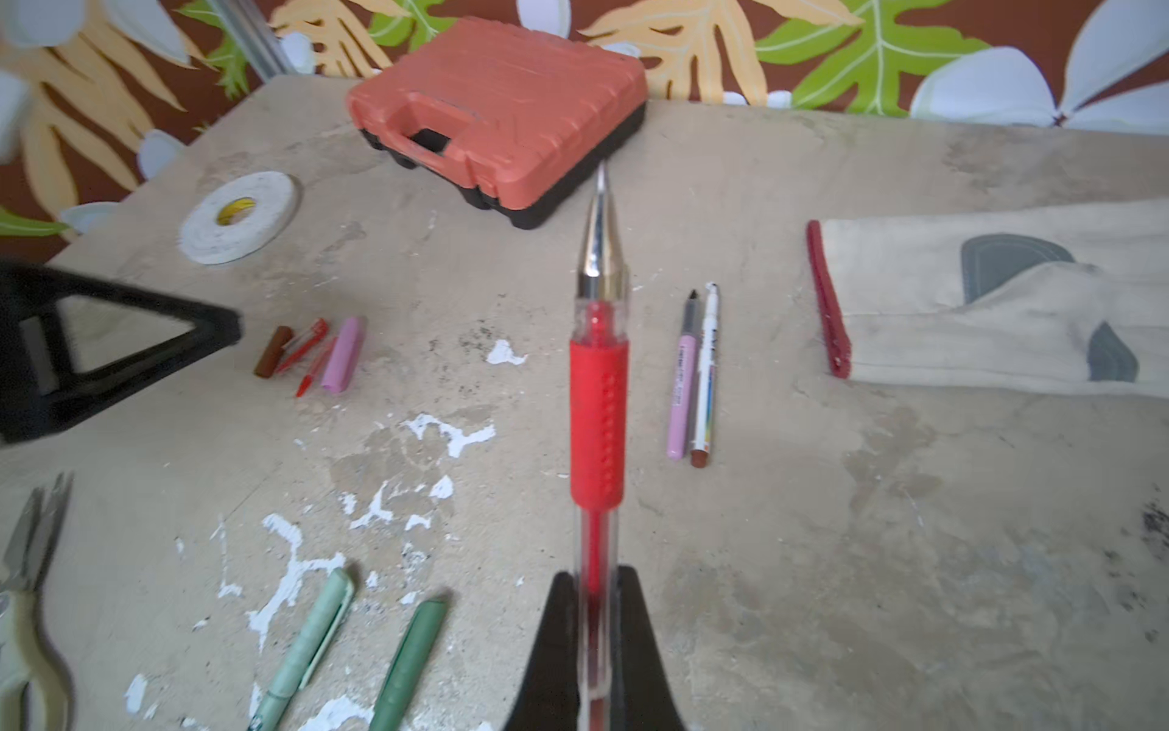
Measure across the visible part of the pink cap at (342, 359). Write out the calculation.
Real size: about 5.8 cm
Endpoints: (331, 392), (358, 317)
Size in the image = sqrt((358 - 331)^2 + (392 - 317)^2) = 80 px
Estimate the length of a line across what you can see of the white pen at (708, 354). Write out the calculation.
Real size: about 12.8 cm
Endpoints: (699, 467), (714, 283)
Size in the image = sqrt((714 - 699)^2 + (467 - 283)^2) = 185 px
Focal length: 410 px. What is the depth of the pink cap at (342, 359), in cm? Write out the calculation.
Distance = focal length * real size / size in the image = 410 * 5.8 / 80 = 29.7 cm
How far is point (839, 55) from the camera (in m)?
0.389
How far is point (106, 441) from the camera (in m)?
0.319
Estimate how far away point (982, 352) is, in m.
0.242
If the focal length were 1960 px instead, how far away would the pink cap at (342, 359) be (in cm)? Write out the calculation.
Distance = focal length * real size / size in the image = 1960 * 5.8 / 80 = 142.1 cm
